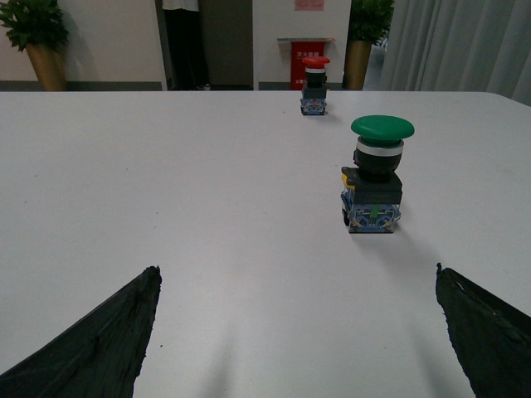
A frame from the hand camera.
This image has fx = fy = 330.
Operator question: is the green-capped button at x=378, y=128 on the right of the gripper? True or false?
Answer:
True.
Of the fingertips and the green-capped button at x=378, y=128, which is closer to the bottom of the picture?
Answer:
The fingertips are nearer the bottom of the picture than the green-capped button at x=378, y=128.
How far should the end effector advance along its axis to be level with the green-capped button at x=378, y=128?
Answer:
It's 122 millimetres.
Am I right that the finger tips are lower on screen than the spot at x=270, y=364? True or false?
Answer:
False.
